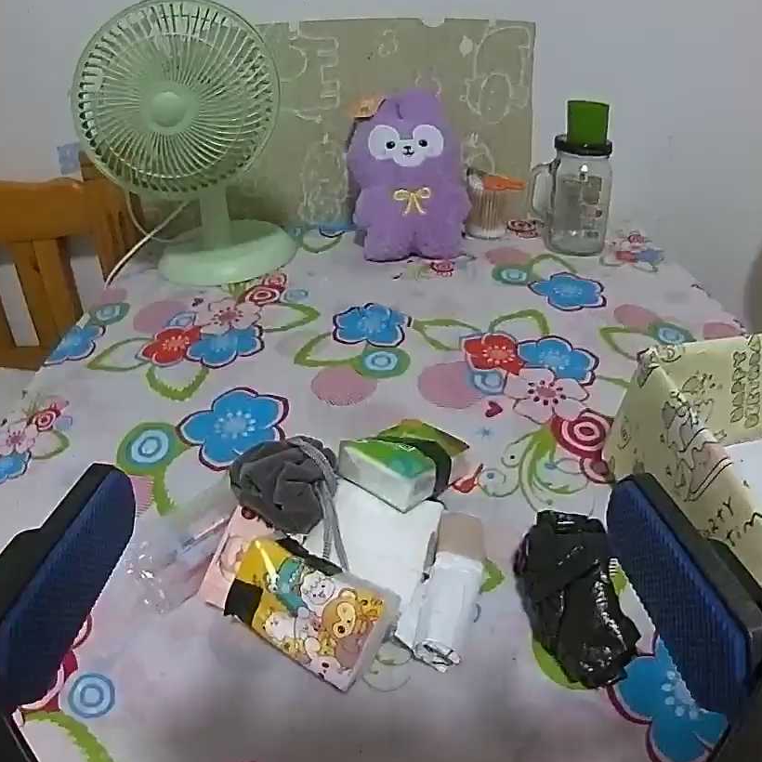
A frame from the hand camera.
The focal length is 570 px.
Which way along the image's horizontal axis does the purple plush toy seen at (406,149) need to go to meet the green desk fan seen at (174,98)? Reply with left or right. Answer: Left.
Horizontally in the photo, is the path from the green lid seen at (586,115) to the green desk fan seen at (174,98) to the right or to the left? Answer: Left.
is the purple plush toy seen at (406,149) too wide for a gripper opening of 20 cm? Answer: No.
